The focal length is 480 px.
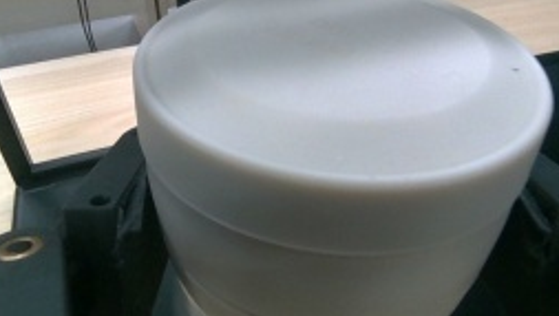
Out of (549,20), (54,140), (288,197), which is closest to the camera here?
(288,197)

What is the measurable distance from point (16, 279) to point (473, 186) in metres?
0.058

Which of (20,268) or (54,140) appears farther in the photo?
(54,140)

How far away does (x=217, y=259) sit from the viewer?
0.065 m

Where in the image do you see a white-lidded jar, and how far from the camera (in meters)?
(341,155), 0.055 meters

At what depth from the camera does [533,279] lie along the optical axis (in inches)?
3.04

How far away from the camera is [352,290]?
0.062m

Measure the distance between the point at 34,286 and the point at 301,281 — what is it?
0.110ft

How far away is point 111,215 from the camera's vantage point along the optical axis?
7.1 cm

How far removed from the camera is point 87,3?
4.336 ft

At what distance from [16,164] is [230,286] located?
283mm

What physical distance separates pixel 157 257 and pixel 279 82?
39 mm

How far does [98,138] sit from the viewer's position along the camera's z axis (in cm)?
33.6

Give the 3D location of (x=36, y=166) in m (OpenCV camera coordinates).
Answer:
(-0.156, 0.006, 0.305)

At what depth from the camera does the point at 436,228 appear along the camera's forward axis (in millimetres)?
58

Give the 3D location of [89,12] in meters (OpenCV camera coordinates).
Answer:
(-0.547, -0.419, 1.340)

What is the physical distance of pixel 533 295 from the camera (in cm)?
7.8
